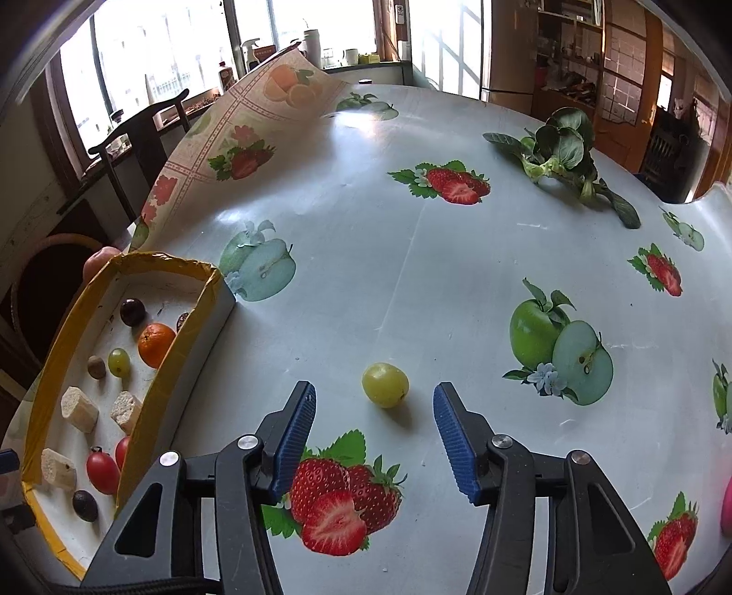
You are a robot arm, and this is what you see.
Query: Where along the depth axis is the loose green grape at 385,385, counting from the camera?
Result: 15 cm
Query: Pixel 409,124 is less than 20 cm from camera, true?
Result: nope
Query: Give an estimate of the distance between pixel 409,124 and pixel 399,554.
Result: 40 cm
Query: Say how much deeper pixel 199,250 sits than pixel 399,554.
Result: 14 cm
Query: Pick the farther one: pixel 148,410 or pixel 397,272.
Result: pixel 397,272
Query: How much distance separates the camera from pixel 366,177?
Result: 25 cm
